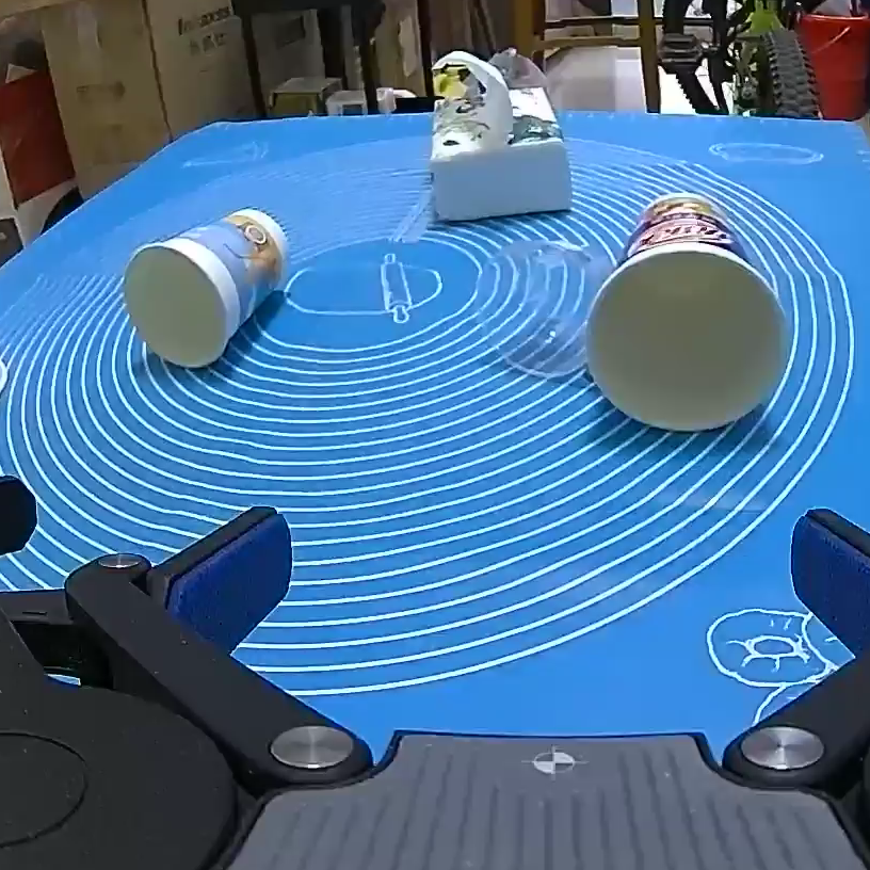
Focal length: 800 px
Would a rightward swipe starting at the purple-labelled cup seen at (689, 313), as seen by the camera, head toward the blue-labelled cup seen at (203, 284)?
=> no
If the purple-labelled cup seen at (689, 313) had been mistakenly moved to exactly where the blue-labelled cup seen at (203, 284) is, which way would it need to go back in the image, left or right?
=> right
